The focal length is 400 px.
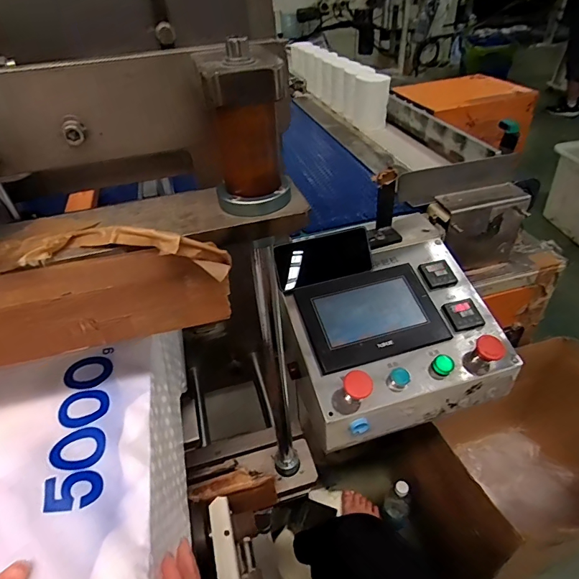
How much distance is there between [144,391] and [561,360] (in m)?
1.185

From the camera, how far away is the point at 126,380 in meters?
0.357

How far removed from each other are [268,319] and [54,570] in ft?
0.750

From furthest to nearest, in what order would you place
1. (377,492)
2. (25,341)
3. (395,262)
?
(377,492) > (395,262) > (25,341)

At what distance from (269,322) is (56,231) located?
185 millimetres

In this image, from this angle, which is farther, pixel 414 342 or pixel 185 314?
pixel 414 342

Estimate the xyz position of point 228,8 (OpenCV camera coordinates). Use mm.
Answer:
(-65, -303, 434)

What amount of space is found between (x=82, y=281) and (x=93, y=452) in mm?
140

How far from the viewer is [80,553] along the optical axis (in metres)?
0.258

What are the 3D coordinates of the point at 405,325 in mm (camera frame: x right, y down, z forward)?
(177, 56, 617)

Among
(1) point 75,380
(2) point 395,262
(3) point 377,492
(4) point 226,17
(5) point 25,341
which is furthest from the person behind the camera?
(3) point 377,492

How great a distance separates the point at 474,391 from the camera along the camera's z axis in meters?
0.616

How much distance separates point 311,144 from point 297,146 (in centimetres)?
4.0

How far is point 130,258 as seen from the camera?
0.864 ft

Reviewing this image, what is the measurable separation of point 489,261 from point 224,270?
0.762 m

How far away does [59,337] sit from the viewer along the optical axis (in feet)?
0.927

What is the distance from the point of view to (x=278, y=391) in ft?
1.451

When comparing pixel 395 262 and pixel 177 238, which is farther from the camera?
pixel 395 262

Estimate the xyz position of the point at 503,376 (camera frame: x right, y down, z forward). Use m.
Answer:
(0.319, 0.130, 0.602)

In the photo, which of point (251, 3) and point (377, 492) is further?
point (377, 492)

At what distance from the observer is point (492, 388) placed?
2.029 feet

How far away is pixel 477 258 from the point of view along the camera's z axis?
0.860 meters

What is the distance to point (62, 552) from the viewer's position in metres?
0.259
